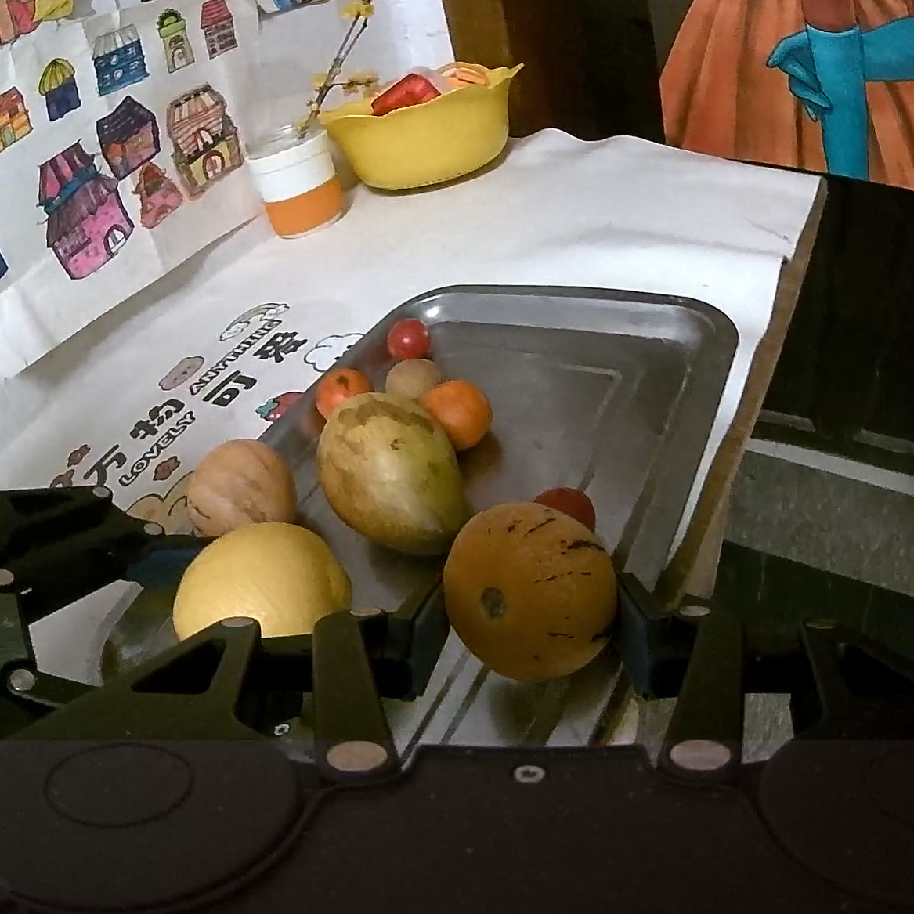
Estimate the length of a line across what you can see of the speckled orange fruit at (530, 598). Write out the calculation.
Real size ≈ 4.1 cm
Edges: (523, 503), (537, 679)
Apparent size = √((537 − 523)² + (679 − 503)²) = 177 px
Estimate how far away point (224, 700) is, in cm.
6.2
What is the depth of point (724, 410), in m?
0.240
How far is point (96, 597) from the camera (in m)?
0.227
